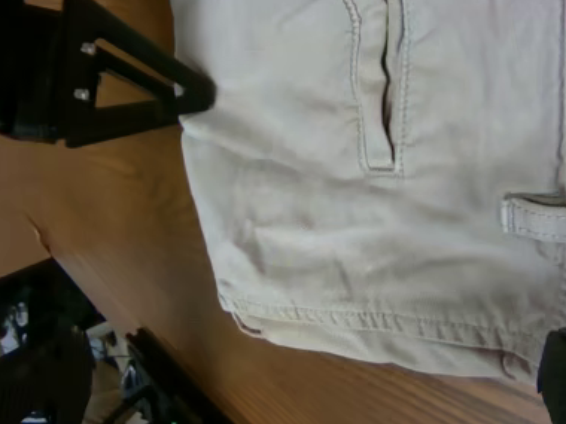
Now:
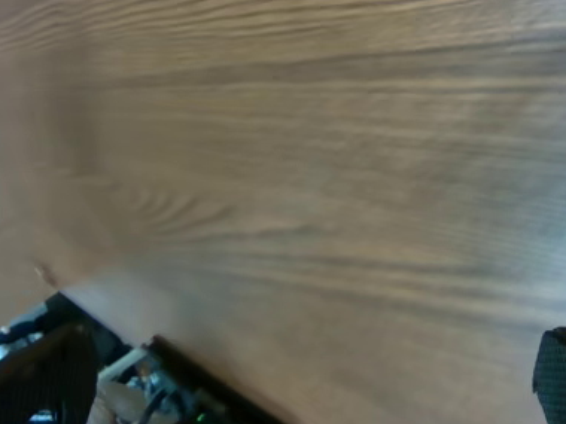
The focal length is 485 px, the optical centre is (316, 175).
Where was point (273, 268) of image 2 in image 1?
hidden
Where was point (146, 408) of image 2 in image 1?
[122, 400]
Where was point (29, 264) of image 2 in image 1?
[27, 223]
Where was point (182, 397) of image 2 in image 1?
[158, 399]
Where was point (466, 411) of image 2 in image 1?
out of view
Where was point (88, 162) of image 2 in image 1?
[114, 146]
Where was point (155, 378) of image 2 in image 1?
[134, 370]
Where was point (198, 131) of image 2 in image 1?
hidden
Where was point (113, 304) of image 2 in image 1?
[105, 285]
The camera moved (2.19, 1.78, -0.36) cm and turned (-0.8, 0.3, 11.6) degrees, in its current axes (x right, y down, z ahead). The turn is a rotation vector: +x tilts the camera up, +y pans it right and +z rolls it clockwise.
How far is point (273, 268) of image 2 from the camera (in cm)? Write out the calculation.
In image 1: hidden, so can't triangulate
Depth ≈ 31.5 cm
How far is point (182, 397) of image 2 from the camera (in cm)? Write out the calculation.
In image 1: (158, 399)
Lens distortion: small
Corrected for the turn = (158, 399) rotated by (0.8, -0.3, -11.6) degrees = (204, 418)
Shift in x = 204 - 182 = 22 px
Pixels from centre = 204 - 316 = -112 px
Depth = (focal length · move right - pixels from centre · move ahead) / shift = (485 · 2.19 - (-112) · (-0.36)) / 22 = (1062.15 - 40.32) / 22 = 1021.83 / 22 = 46.4 cm
